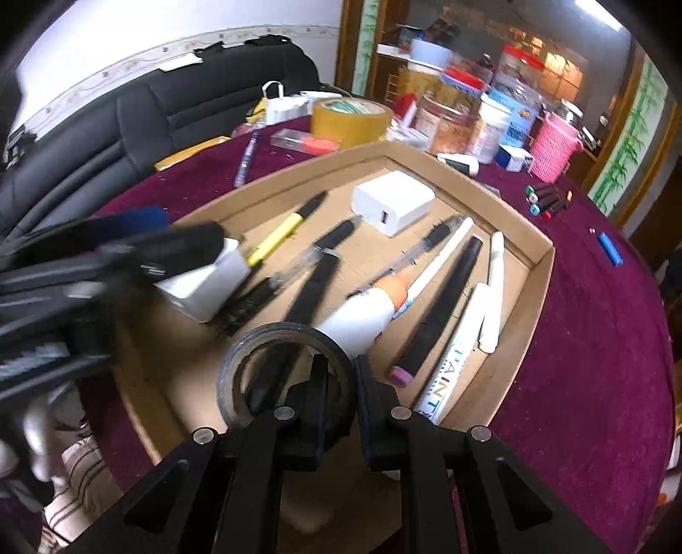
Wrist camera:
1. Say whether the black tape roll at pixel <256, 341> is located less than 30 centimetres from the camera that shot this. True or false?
True
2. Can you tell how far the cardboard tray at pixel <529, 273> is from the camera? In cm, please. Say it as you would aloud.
Twenty centimetres
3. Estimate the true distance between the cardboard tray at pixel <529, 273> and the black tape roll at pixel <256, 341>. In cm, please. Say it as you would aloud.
Twenty-four centimetres
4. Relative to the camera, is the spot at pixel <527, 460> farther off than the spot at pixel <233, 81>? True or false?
False
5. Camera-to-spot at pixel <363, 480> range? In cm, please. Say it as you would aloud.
Eleven centimetres
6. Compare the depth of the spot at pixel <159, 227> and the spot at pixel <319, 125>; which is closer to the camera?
The spot at pixel <159, 227>
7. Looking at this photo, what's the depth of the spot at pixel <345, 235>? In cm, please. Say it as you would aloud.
Nineteen centimetres
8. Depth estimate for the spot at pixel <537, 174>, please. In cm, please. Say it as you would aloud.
Thirty-five centimetres
